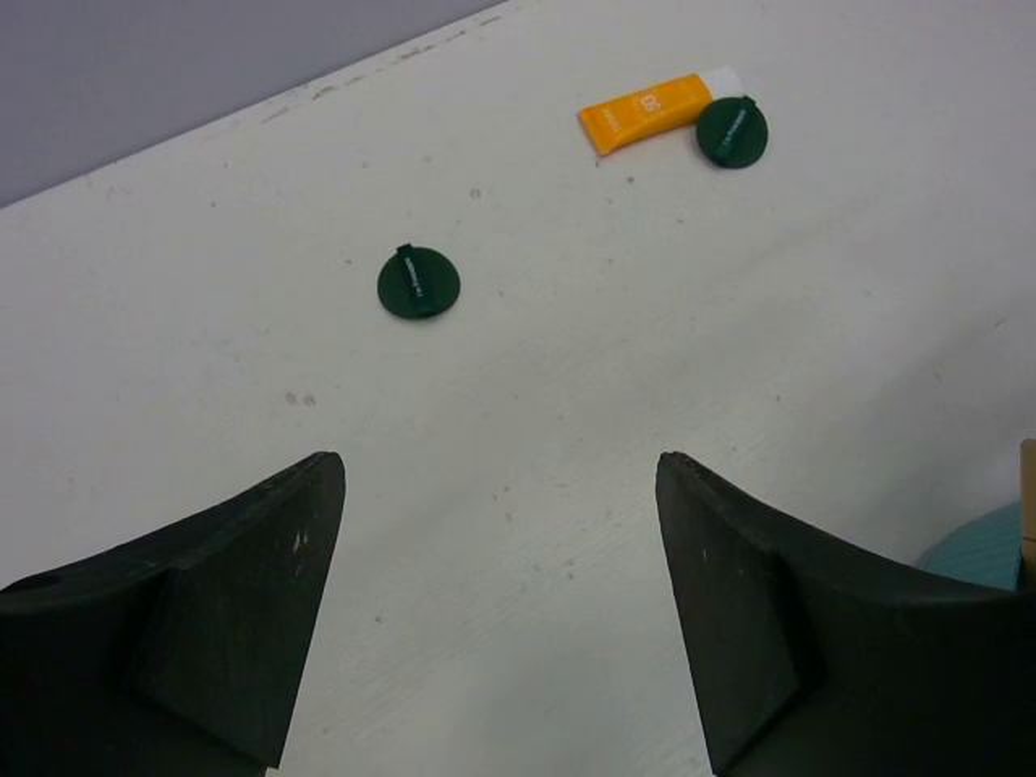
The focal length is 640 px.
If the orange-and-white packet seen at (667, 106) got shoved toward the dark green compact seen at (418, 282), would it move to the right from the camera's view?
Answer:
no
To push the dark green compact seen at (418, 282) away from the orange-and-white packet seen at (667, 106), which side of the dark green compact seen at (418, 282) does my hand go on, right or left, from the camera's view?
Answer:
right
